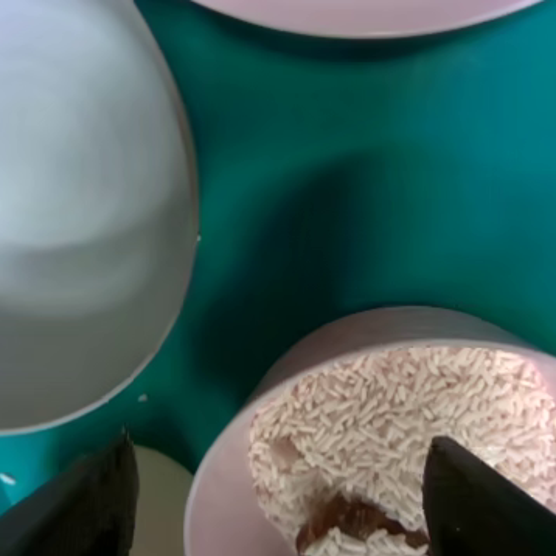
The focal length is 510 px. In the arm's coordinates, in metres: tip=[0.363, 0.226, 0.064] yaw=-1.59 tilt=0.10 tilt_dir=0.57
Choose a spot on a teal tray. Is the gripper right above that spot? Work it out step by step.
Teal tray: pixel (415, 160)
Going straight down, the gripper lands at: (286, 370)
Error right in the picture ≈ 0.033 m
Error up in the picture ≈ 0.049 m
Picture right, in the arm's axes = (cos(yaw), sin(yaw)) = (cos(-1.59), sin(-1.59)) = (-0.019, -1.000)
Picture up, in the arm's axes = (-sin(yaw), cos(yaw)) = (1.000, -0.019)
Move = error right × picture right + error up × picture up = 0.033 × (-0.019, -1.000) + 0.049 × (1.000, -0.019) = (0.048, -0.034) m
New position = tip + move = (0.363, 0.226) + (0.048, -0.034) = (0.411, 0.192) m
Length of the move = √(0.048² + (-0.034)²) = 0.059 m
Lined up (within 0.02 m)? 0.059 ≥ 0.02, so no
